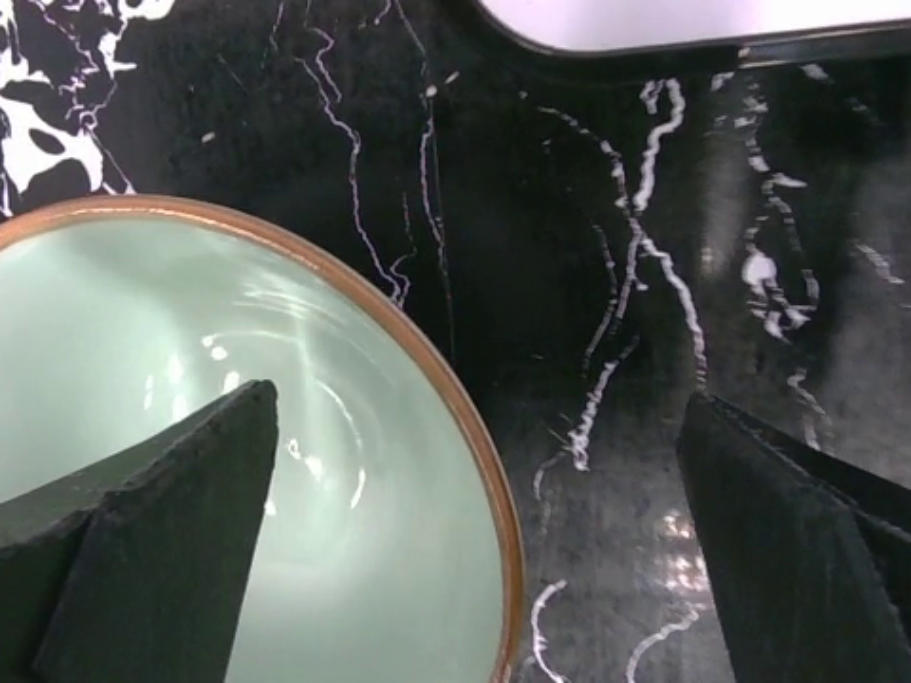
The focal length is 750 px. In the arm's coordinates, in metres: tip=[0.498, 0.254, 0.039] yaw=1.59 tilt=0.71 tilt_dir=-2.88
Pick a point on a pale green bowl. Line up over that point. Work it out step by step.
Pale green bowl: pixel (95, 317)
Where the gripper would land: (493, 376)
Error right in the picture: about -0.074 m
Error up in the picture: about 0.018 m
Picture right, in the arm's axes = (cos(yaw), sin(yaw)) = (cos(1.59), sin(1.59)) = (-0.019, 1.000)
Picture up, in the arm's axes = (-sin(yaw), cos(yaw)) = (-1.000, -0.019)
Move = error right * picture right + error up * picture up = -0.074 * (-0.019, 1.000) + 0.018 * (-1.000, -0.019) = (-0.017, -0.074) m
New position = tip + move = (0.498, 0.254) + (-0.017, -0.074) = (0.481, 0.180) m
Length of the move = sqrt((-0.017)^2 + (-0.074)^2) = 0.076 m
Already lined up (within 0.02 m)? 0.076 >= 0.02, so no
